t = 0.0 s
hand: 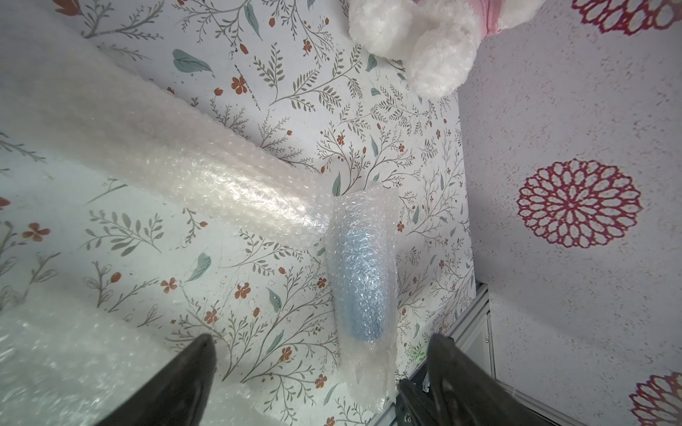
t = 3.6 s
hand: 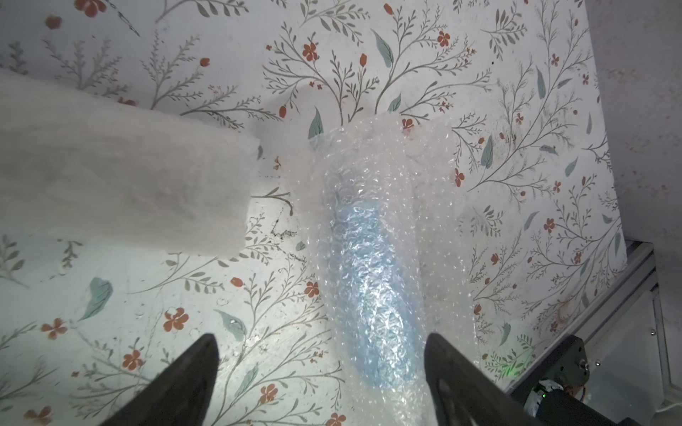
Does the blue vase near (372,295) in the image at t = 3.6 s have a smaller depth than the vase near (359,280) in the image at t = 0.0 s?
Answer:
Yes.
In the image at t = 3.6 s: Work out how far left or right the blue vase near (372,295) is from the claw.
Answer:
36 millimeters to the right.
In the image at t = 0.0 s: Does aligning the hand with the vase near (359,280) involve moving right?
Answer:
Yes.
